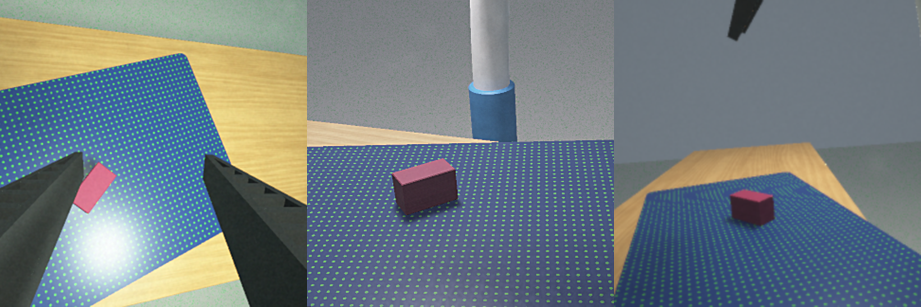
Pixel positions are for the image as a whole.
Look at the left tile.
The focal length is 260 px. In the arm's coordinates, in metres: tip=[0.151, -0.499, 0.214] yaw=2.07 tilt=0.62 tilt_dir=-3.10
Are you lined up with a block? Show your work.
Block: pixel (94, 187)
Where the gripper would land if it went straight down: (90, 188)
Error right in the picture ≈ 0.005 m
Error up in the picture ≈ 0.002 m
Picture right, in the arm's axes = (cos(yaw), sin(yaw)) = (cos(2.07), sin(2.07)) = (-0.479, 0.878)
Picture up, in the arm's axes = (-sin(yaw), cos(yaw)) = (-0.878, -0.479)
Move = error right * picture right + error up * picture up = 0.005 * (-0.479, 0.878) + 0.002 * (-0.878, -0.479) = (-0.004, 0.003) m
Goal = tip + move = (0.151, -0.499) + (-0.004, 0.003) = (0.147, -0.496) m
Length of the move = sqrt((-0.004)^2 + 0.003^2) = 0.005 m
Lined up (within 0.02 m)? 0.005 < 0.02, so yes
